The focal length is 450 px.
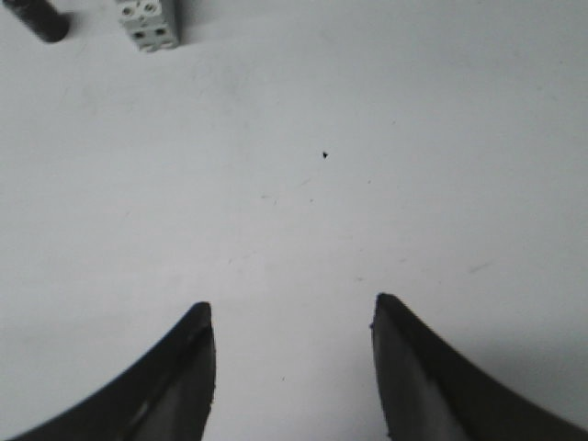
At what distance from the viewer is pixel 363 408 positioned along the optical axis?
301 millimetres

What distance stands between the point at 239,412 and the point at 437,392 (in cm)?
26.2

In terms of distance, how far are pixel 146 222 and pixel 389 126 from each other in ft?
0.67

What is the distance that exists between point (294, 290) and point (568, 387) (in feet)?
0.62

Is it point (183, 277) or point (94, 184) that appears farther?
point (94, 184)

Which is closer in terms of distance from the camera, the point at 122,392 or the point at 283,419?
the point at 122,392

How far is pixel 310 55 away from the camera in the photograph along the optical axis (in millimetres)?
383

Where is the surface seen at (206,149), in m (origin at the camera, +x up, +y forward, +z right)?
(0.049, 0.365, -0.068)

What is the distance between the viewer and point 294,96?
1.224ft

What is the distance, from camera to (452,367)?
80mm

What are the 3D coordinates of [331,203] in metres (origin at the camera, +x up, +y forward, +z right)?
(0.005, 0.344, 0.031)

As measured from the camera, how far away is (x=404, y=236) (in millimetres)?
332

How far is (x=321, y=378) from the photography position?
12.13 inches

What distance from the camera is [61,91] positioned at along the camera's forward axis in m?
0.39

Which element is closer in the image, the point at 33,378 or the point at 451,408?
the point at 451,408

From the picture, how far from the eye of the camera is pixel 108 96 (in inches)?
15.20

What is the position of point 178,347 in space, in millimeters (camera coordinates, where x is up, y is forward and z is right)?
(-27, 89, -22)

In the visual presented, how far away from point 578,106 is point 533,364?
0.651 ft

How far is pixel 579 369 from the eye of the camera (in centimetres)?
29.8

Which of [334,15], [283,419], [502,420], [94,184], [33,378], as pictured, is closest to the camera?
[502,420]

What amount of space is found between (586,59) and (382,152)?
181 mm

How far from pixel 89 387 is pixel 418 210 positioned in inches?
10.47

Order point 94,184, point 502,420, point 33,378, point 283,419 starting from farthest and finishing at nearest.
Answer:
point 94,184, point 33,378, point 283,419, point 502,420
